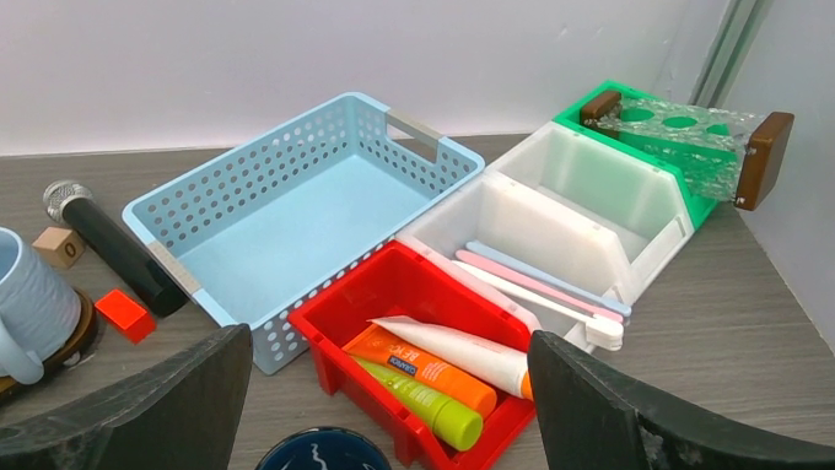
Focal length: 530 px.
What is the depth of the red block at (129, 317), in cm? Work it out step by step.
Real span ≈ 5.6 cm
Endpoints: (106, 294), (147, 335)
Span in the image = sqrt((147 - 106)^2 + (335 - 294)^2) = 58 px
Depth = focal length * real span / span in the image = 530 * 5.6 / 58 = 51.2 cm
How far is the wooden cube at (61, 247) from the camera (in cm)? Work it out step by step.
Real span ≈ 4.5 cm
Endpoints: (44, 230), (76, 262)
Span in the image = sqrt((76 - 44)^2 + (262 - 230)^2) = 45 px
Depth = focal length * real span / span in the image = 530 * 4.5 / 45 = 53.0 cm
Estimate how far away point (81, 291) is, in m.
0.50
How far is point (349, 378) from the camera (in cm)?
40.7
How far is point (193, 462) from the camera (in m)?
0.11
